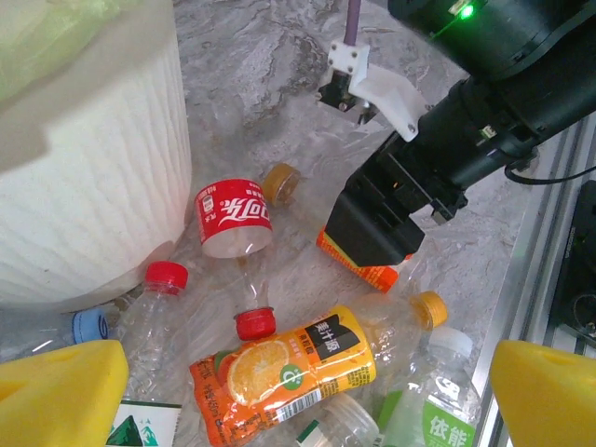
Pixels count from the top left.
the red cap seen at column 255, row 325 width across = 1.2 inches
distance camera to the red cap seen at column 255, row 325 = 10.8 inches
